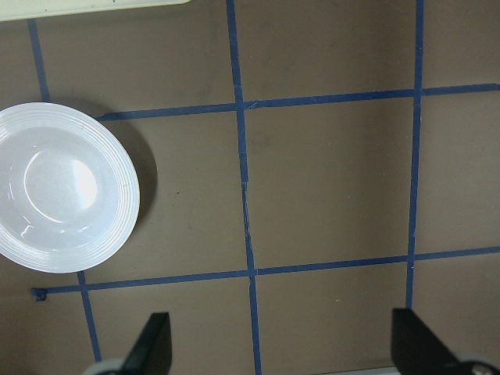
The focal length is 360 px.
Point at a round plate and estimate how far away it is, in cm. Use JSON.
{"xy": [70, 185], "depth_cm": 48.2}
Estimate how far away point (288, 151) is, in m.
0.493
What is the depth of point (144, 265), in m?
0.523
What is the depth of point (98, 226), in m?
0.485
